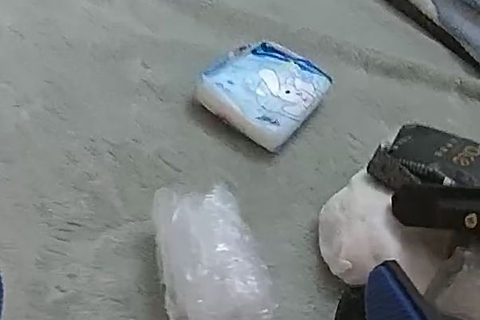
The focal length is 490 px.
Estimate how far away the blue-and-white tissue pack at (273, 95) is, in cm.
28.2
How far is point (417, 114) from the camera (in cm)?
31.0
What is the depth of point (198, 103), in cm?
27.2
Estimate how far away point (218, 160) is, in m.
0.244
